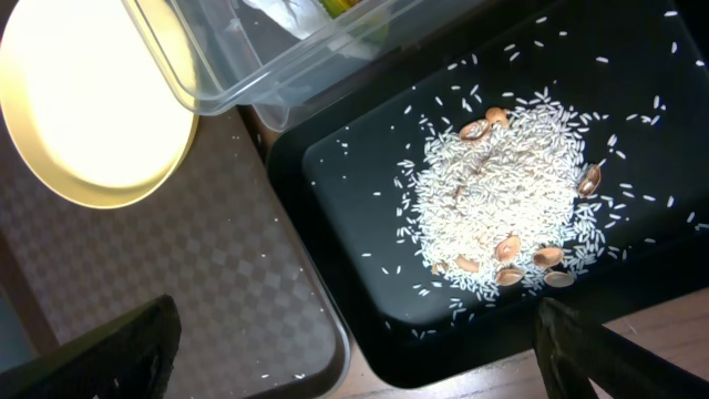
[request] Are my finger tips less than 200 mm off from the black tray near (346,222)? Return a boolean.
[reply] True
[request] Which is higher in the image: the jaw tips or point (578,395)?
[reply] The jaw tips
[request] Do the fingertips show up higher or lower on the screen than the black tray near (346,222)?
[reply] Lower
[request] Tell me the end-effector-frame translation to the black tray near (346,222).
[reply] Left 5 mm, down 56 mm, forward 164 mm
